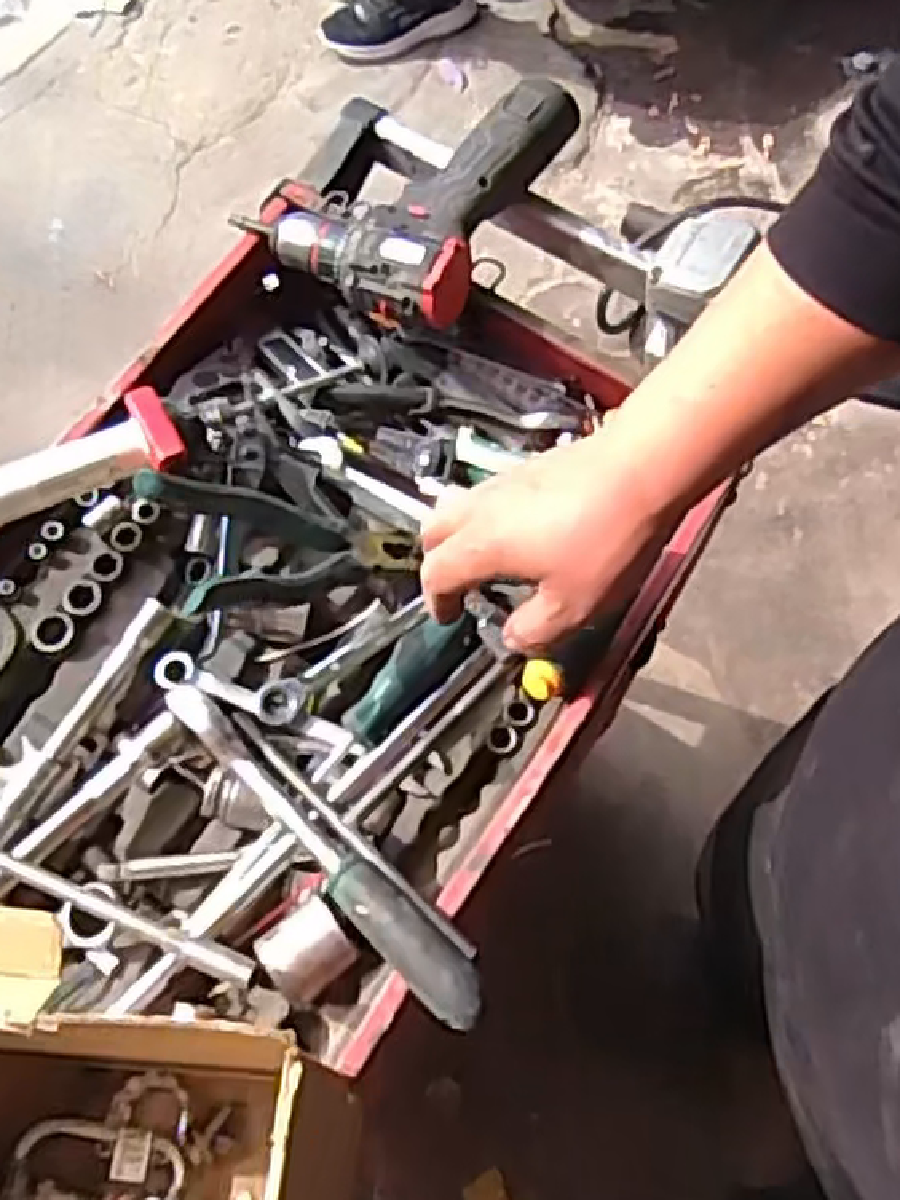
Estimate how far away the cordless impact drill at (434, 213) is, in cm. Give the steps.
Opposite edges: (249, 233), (573, 97)
Real size ≈ 24.7 cm
Apparent size = √((573 − 249)² + (233 − 97)²) = 351 px
Focal length ≈ 1120 px
Depth = focal length × real size ÷ apparent size = 1120 × 24.7 ÷ 351 = 78.8 cm
